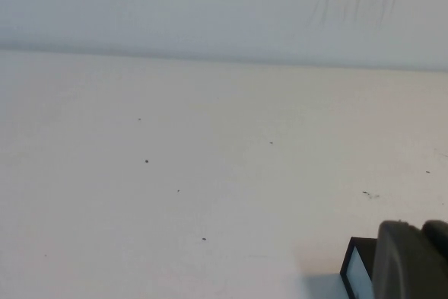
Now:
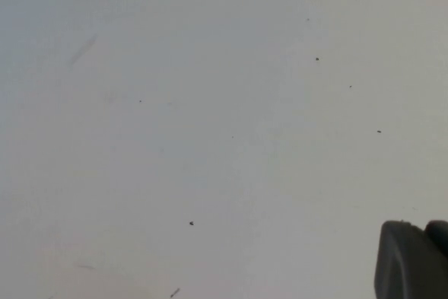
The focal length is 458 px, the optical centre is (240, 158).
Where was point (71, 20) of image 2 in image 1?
out of view
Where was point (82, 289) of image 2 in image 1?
out of view
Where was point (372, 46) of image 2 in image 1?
[199, 167]
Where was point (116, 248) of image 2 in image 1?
out of view
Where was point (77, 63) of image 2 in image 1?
out of view
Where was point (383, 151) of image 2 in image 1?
[209, 280]
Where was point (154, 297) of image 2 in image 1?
out of view
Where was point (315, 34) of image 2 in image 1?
[144, 156]
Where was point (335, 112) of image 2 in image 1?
[163, 239]
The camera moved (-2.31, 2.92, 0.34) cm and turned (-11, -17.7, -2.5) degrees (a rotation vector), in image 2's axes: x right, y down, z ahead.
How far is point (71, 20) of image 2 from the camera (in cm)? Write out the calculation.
Same point in image 1: out of view, so can't triangulate
Depth by eye ≈ 45.5 cm
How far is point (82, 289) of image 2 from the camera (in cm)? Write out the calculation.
Same point in image 1: out of view, so can't triangulate
Depth by eye ≈ 26.1 cm
